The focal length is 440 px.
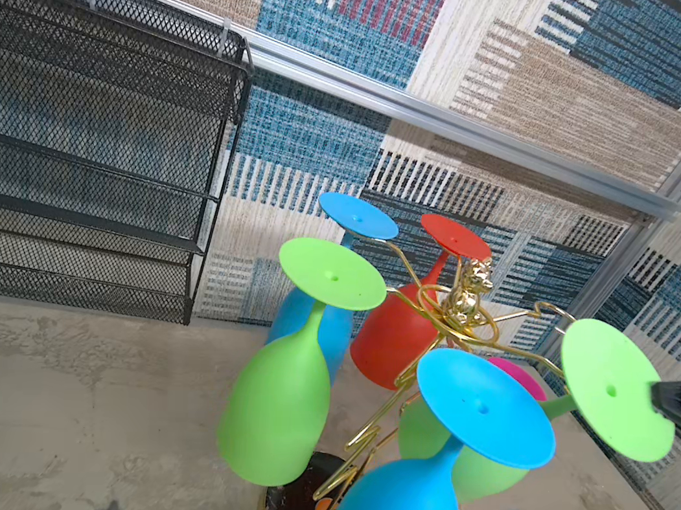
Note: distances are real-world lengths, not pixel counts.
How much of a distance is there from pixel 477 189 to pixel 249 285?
0.405m

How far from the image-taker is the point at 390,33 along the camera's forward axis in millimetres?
575

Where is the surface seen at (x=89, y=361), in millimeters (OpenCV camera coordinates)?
(-320, 126, 521)

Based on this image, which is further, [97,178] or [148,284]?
[148,284]

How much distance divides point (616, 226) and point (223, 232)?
2.414 feet

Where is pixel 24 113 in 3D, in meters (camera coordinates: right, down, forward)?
(-0.374, -0.155, 0.499)

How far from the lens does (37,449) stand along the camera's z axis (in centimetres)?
40.9

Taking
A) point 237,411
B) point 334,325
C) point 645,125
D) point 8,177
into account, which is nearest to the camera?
point 237,411

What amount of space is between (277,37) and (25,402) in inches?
19.17

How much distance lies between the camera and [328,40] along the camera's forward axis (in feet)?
1.833

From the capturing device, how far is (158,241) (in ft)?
1.866

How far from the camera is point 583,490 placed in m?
0.695

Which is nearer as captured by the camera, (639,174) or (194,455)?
(194,455)

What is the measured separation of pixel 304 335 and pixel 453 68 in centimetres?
45.9

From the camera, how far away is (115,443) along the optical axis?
1.468 ft

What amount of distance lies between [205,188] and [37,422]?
1.044ft

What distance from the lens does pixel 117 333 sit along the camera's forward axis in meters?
0.578

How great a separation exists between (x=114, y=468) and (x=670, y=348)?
902 mm

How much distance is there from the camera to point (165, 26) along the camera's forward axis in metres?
0.464

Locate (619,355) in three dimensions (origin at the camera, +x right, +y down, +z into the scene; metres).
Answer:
(0.161, 0.056, 0.262)

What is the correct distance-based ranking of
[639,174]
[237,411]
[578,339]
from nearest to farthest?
[578,339] → [237,411] → [639,174]

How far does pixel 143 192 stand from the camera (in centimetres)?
57.3

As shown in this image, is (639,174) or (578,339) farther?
(639,174)
